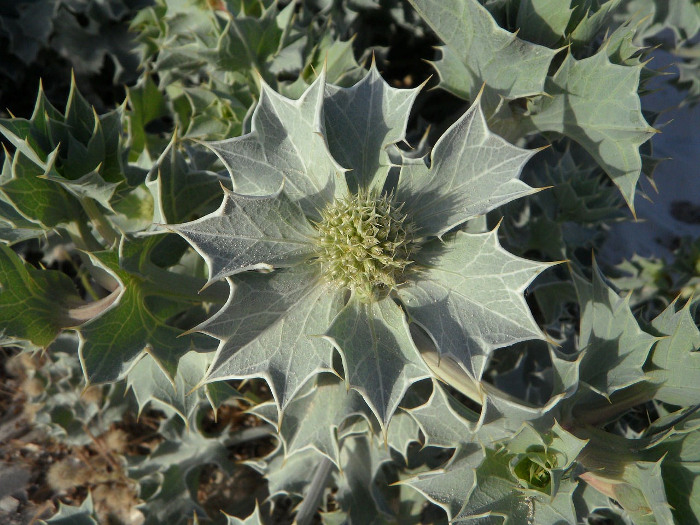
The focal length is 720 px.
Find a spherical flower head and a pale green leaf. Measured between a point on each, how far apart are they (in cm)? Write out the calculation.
Spherical flower head: pixel (365, 244), depth: about 14.8 cm
Pale green leaf: pixel (597, 115), depth: about 16.4 cm
Gap across the image: about 6.1 cm
Depth gap = 16.4 - 14.8 = 1.6 cm
Distance = sqrt(gap across the image^2 + depth gap^2) = sqrt(6.1^2 + 1.6^2) = 6.3 cm
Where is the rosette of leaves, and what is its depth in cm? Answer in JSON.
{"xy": [360, 245], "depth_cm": 14.9}
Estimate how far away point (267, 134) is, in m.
0.15
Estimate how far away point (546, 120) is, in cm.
17.4
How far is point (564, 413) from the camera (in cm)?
15.9
